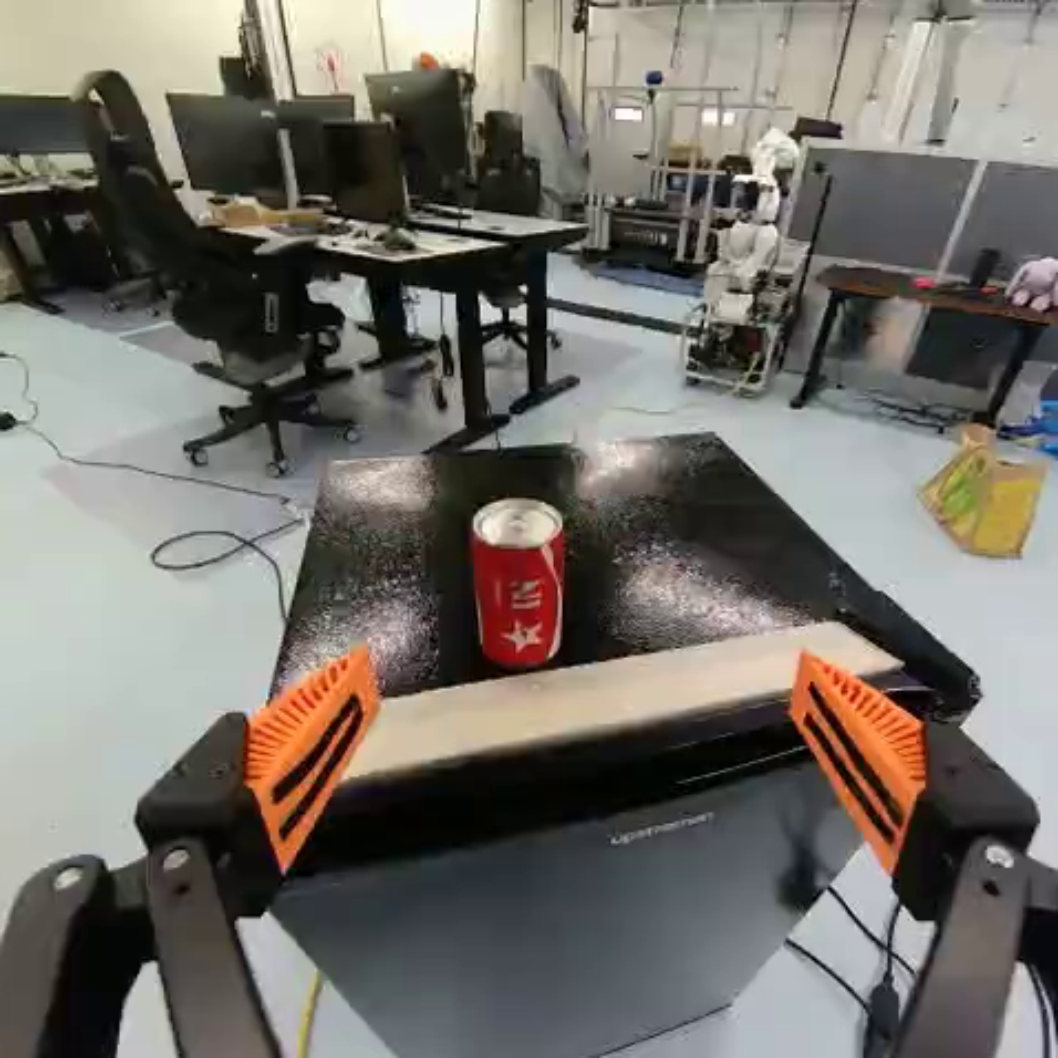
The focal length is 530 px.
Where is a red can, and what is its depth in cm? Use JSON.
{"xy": [514, 547], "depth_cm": 31.3}
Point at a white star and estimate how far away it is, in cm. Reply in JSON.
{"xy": [525, 636], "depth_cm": 35.1}
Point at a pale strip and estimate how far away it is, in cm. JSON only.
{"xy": [445, 724], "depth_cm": 32.6}
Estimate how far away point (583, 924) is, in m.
0.420
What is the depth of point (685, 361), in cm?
300.0
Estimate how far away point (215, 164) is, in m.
2.070
